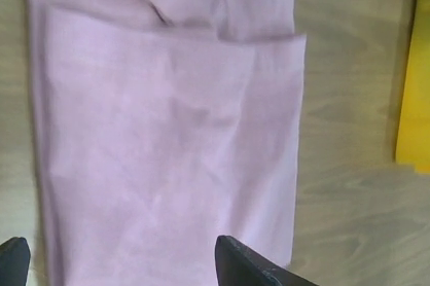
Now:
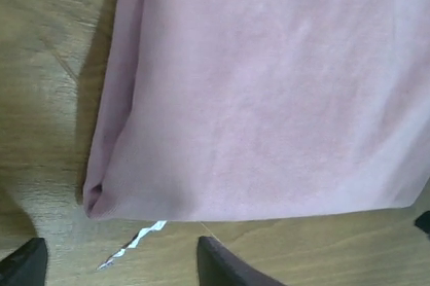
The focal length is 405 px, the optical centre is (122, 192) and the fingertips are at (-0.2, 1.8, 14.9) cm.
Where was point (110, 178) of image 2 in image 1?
out of view
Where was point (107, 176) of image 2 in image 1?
out of view
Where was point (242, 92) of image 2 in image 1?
[129, 246]
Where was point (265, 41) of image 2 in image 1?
[136, 214]
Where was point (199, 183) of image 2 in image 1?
out of view
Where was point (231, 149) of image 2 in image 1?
[133, 280]
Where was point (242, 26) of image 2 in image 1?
[118, 211]
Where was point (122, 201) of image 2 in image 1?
out of view
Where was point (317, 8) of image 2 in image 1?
[162, 186]
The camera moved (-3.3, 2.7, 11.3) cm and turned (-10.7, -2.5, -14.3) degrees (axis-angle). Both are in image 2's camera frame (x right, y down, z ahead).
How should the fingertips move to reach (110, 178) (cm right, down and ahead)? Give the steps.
Same point in image 1: out of view, so can't triangulate
Depth ≈ 15.1 cm
Right of the camera = (x − centre x) × depth / focal length = (110 − 122) × 15.1 / 405 = -0.4 cm
Down from the camera = (y − centre y) × depth / focal length = (178 − 192) × 15.1 / 405 = -0.5 cm
From the fingertips = (right, down, depth) − fingertips = (-0.4, -0.5, 15.1) − (-0.2, 1.8, 14.9) = (-0.2, -2.3, 0.2) cm
Would closing now pinch that exact spot? no
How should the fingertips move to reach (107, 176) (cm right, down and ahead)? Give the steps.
Same point in image 1: out of view, so can't triangulate
Depth ≈ 15.1 cm
Right of the camera = (x − centre x) × depth / focal length = (107 − 122) × 15.1 / 405 = -0.6 cm
Down from the camera = (y − centre y) × depth / focal length = (176 − 192) × 15.1 / 405 = -0.6 cm
From the fingertips = (right, down, depth) − fingertips = (-0.6, -0.6, 15.1) − (-0.2, 1.8, 14.9) = (-0.4, -2.4, 0.2) cm
Would closing now pinch that exact spot? no
